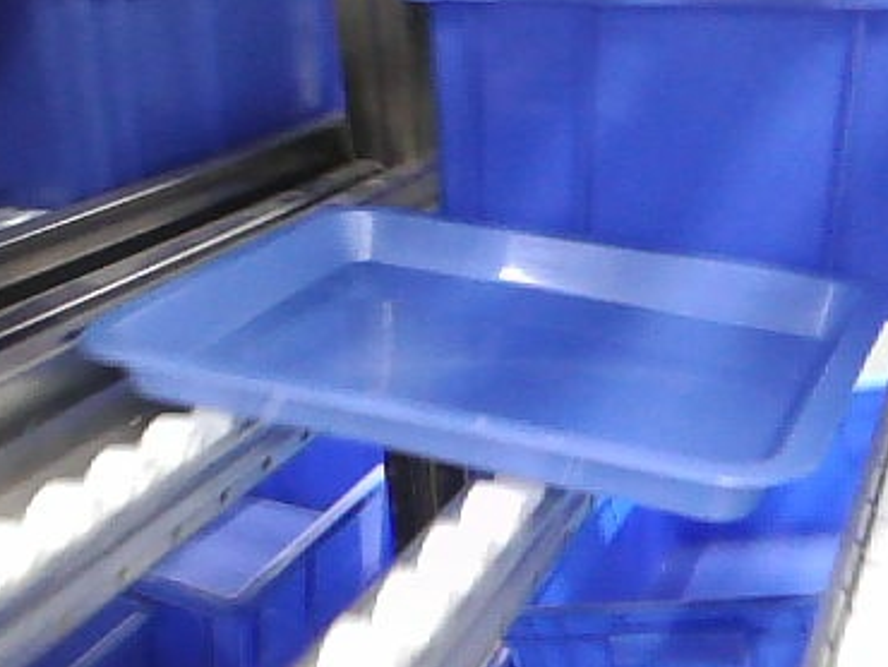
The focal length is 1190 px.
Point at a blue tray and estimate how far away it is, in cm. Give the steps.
Position in the image: (471, 349)
Opposite edges: (158, 286), (840, 412)
Size in the image = sqrt((840 - 158)^2 + (412 - 286)^2) = 694 px
Real size: about 32.2 cm
Depth = focal length * real size / size in the image = 1190 * 32.2 / 694 = 55.2 cm
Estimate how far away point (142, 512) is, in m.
0.490
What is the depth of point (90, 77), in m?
0.742
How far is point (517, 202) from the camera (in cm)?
69.5
